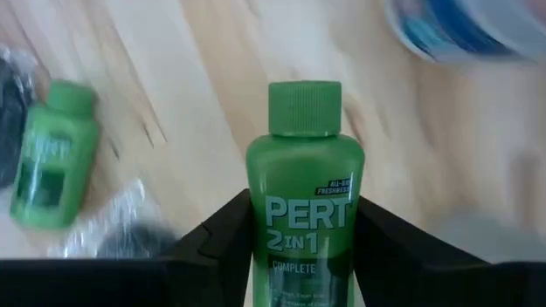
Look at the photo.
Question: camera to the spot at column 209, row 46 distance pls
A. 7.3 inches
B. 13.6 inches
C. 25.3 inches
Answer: A. 7.3 inches

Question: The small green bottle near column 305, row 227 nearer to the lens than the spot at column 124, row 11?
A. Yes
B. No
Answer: A. Yes

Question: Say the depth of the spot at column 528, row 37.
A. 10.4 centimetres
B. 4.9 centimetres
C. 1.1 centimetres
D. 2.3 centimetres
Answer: A. 10.4 centimetres

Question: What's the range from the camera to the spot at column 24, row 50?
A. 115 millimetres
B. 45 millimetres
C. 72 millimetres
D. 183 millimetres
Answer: D. 183 millimetres

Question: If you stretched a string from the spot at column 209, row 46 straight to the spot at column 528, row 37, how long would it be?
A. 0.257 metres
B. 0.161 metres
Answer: B. 0.161 metres

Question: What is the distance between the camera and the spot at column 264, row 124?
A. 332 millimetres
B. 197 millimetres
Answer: B. 197 millimetres

